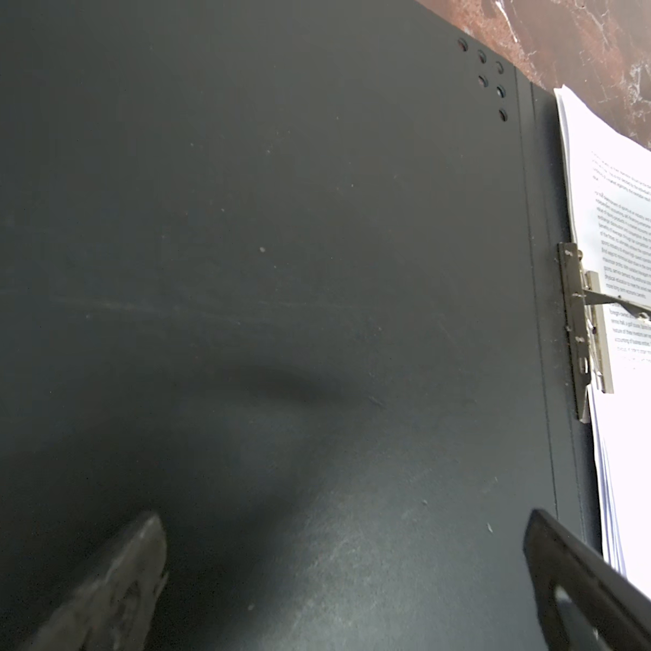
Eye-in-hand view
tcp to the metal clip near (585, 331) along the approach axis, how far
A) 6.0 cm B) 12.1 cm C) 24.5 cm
B
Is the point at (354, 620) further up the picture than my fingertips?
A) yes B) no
B
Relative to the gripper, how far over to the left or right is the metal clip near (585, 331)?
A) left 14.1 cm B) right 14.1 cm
B
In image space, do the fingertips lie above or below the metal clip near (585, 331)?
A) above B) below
B
